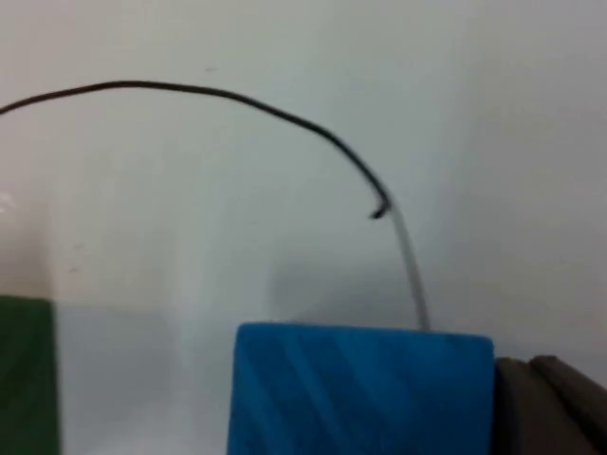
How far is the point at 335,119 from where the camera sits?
0.564 feet

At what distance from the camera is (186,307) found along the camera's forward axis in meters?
0.17

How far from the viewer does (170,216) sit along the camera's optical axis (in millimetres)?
175

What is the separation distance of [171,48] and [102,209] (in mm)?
55

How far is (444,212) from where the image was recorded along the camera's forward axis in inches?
6.43

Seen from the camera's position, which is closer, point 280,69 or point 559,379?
point 559,379

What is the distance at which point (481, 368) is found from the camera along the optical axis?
0.335ft

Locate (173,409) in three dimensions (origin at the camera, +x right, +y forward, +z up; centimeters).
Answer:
(-3.7, 16.6, -4.8)

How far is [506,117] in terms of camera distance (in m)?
0.17

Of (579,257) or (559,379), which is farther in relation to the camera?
(579,257)

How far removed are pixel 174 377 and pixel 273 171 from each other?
0.07m

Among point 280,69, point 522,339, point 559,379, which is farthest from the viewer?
point 280,69

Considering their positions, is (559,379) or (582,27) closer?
(559,379)

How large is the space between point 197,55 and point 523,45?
97mm

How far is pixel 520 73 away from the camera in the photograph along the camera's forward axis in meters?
0.17

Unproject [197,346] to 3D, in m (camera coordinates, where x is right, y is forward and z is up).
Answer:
(-0.030, 0.168, -0.030)

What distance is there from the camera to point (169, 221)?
175 millimetres

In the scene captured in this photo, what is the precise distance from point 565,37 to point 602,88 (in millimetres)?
18

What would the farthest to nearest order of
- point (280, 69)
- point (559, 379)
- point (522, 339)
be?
point (280, 69)
point (522, 339)
point (559, 379)

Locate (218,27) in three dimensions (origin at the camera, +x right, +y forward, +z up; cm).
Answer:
(-2.6, 18.1, 6.7)

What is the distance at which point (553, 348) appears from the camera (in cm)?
15.4

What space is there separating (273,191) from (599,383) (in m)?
0.10

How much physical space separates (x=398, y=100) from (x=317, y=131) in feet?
0.08
